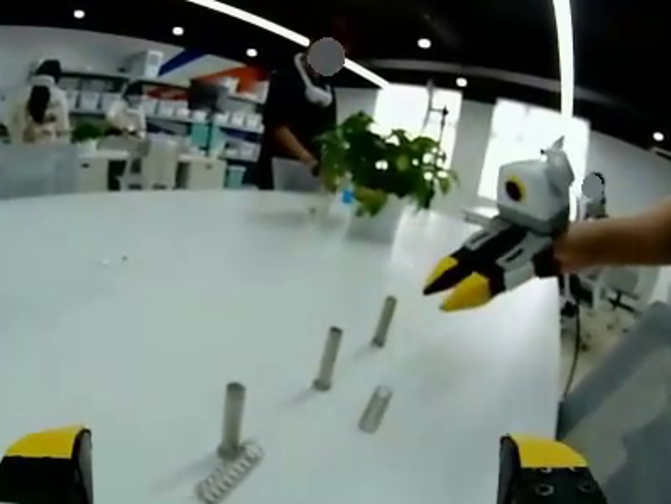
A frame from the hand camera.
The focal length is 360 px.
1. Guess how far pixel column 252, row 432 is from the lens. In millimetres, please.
229 mm
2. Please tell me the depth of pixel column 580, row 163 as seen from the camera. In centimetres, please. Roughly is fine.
401 cm
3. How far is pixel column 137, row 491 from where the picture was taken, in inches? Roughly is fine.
6 in
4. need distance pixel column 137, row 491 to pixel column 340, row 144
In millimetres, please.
910 mm
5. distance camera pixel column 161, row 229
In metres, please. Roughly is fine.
0.68 m
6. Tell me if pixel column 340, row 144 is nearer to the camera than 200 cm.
Yes
